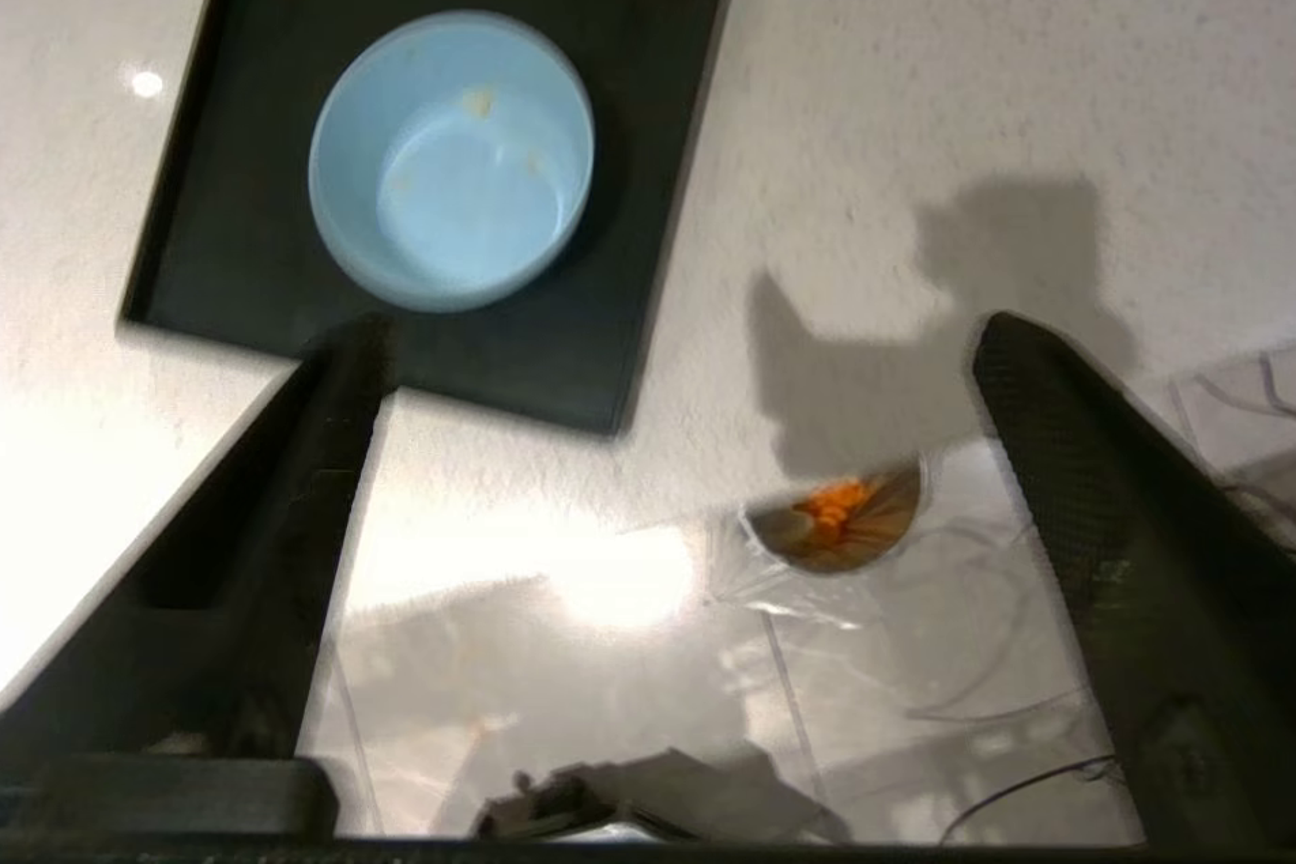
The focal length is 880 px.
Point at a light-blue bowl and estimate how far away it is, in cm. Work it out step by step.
Pixel: (448, 161)
Edges: (451, 12), (451, 310)
Size in the image = 310 - 12 = 298 px
Real size ≈ 13.4 cm
Depth = focal length × real size / size in the image = 880 × 13.4 / 298 = 39.6 cm
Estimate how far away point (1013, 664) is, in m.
1.153
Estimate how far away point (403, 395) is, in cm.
41.6
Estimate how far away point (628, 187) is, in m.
0.415
